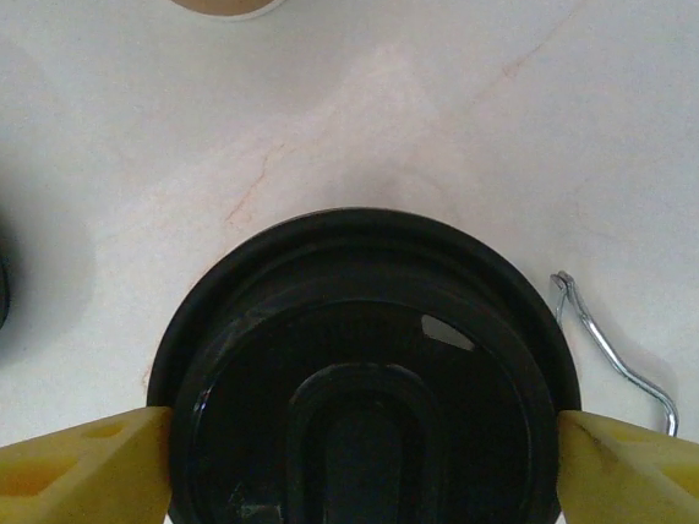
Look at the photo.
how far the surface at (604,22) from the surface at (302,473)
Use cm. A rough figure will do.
18 centimetres
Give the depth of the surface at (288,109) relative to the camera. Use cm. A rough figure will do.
18 centimetres
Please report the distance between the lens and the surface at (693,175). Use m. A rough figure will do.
0.18 metres
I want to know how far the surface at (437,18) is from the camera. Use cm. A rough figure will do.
17 centimetres
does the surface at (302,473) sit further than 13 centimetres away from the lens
no
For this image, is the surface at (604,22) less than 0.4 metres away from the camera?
yes
